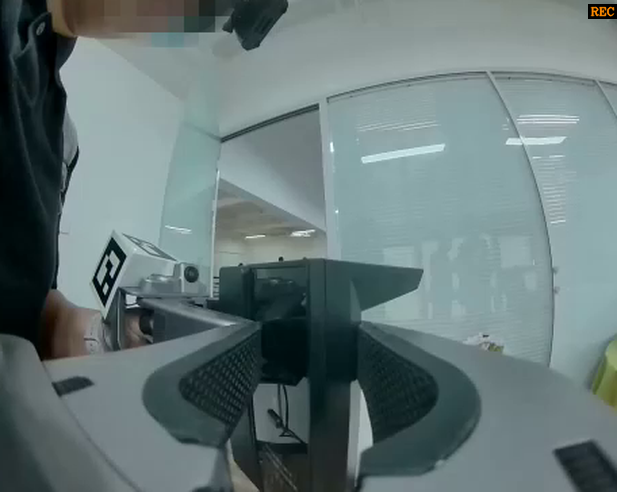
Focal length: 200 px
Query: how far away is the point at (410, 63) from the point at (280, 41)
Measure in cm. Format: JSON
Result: {"answer_cm": 124.3}
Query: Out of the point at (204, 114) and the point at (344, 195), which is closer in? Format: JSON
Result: {"answer": "point at (344, 195)"}
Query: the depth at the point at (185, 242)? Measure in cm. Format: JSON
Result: {"answer_cm": 118.9}
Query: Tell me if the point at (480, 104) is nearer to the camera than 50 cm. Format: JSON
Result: {"answer": false}
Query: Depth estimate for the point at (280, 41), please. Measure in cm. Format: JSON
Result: {"answer_cm": 133.3}
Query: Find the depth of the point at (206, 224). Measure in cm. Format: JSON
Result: {"answer_cm": 133.4}
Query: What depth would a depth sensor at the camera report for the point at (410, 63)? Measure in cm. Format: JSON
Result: {"answer_cm": 91.8}
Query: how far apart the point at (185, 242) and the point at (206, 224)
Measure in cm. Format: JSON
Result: {"answer_cm": 20.3}
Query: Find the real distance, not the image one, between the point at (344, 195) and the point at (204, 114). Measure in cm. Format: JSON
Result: {"answer_cm": 131.5}
